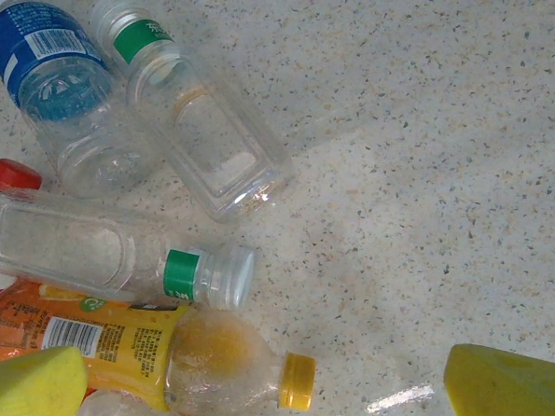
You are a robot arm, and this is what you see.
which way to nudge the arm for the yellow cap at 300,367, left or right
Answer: Should be right.
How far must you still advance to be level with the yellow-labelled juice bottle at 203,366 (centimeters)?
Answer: Roughly 7.7 cm.
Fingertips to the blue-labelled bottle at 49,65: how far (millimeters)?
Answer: The blue-labelled bottle at 49,65 is 224 mm away.
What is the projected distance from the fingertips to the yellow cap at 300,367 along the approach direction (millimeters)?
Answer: 83 mm ahead.
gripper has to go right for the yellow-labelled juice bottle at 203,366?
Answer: nope
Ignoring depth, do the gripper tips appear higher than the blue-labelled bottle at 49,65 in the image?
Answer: Nope.
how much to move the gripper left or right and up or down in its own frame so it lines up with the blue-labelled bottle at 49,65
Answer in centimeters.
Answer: You'd move 12.9 cm left and 6.3 cm up.
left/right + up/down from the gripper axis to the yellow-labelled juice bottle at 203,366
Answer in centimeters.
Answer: Shift 3.1 cm left and 8.4 cm down.
